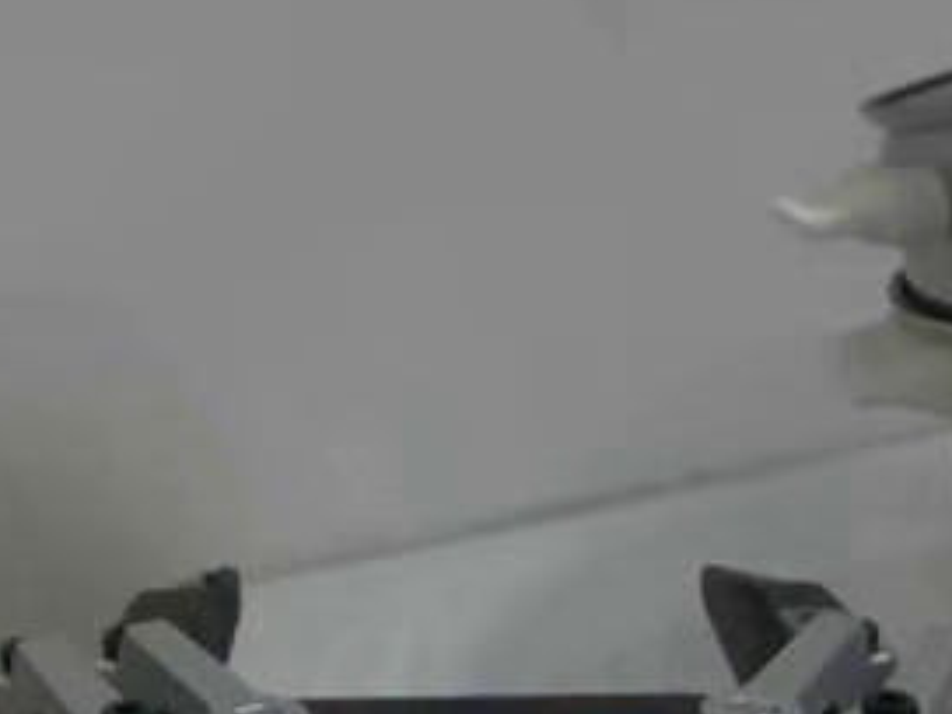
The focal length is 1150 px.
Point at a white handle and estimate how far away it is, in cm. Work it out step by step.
Pixel: (887, 208)
Edges: (775, 204), (950, 204)
Size in the image = 950 - 775 = 175 px
Actual size ≈ 5.6 cm
Distance from the camera = focal length × actual size / size in the image = 1150 × 5.6 / 175 = 36.8 cm
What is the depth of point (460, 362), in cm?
74.1
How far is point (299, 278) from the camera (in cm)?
74.5
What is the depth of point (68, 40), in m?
0.738
